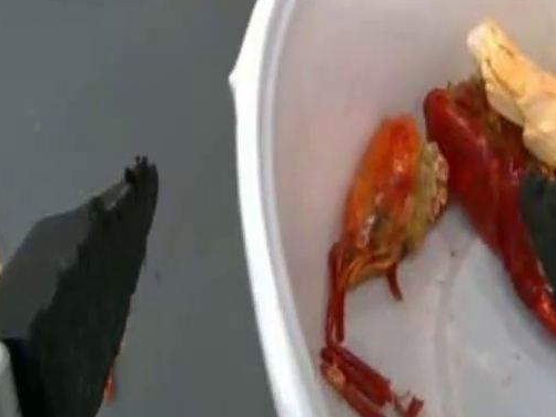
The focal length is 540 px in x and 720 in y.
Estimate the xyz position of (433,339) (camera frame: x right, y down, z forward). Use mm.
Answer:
(53, 34, 184)

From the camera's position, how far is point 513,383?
17.9cm

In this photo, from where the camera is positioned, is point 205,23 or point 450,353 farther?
point 205,23

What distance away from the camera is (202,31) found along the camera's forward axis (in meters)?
0.272

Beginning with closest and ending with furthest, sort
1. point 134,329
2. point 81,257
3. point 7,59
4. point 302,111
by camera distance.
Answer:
point 81,257
point 302,111
point 134,329
point 7,59

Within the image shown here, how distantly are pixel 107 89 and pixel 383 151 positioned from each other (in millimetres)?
139

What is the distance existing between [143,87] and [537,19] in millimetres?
173

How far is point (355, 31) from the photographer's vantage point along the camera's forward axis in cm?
17.2

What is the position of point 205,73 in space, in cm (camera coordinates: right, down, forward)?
(-3.5, -4.9, 25.9)

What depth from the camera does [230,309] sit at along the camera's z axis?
8.06 inches

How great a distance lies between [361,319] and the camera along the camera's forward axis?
0.610 feet

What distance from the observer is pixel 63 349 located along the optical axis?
0.094 metres

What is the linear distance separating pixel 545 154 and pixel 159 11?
19.4cm

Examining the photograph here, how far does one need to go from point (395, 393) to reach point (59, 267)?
0.376 ft

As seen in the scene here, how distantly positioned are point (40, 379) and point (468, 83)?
0.538ft

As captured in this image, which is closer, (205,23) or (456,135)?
(456,135)

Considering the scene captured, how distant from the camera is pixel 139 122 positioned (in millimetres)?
246

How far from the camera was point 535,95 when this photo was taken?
17.2 cm

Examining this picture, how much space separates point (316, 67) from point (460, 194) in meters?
0.072

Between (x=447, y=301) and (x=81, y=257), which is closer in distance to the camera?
(x=81, y=257)

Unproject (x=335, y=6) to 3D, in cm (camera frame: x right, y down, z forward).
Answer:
(1.7, -4.6, 16.2)

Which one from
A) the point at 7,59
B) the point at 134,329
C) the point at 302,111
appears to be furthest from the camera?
the point at 7,59

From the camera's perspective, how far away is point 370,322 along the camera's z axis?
0.609ft
